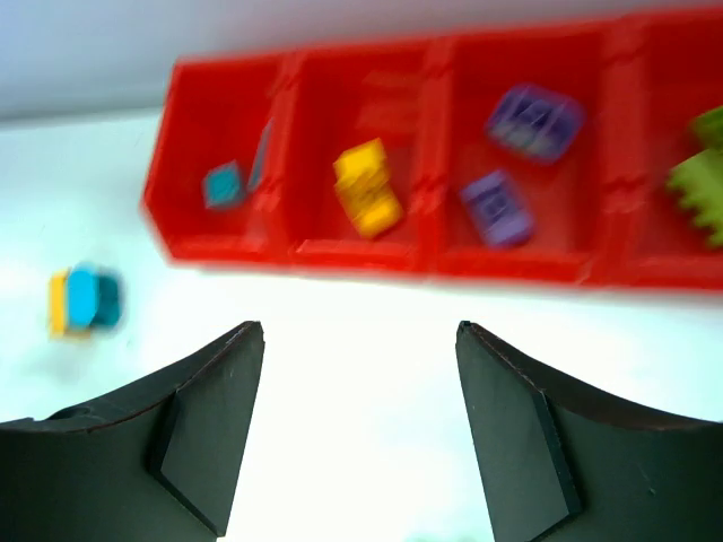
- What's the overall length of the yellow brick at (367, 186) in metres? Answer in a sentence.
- Tip to tip, the yellow brick at (367, 186) measures about 0.073 meters.
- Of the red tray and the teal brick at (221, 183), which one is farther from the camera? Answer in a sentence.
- Comparing how far the teal brick at (221, 183) and the red tray are from the camera, the farther is the teal brick.
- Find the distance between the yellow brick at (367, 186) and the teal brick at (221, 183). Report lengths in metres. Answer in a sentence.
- Measured point to point, the yellow brick at (367, 186) and the teal brick at (221, 183) are 0.151 meters apart.
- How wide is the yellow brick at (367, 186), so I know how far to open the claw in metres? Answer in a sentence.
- The width across the yellow brick at (367, 186) works out to 0.043 meters.
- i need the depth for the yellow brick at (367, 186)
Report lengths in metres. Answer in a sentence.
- From the lens, the yellow brick at (367, 186) is about 0.361 meters away.
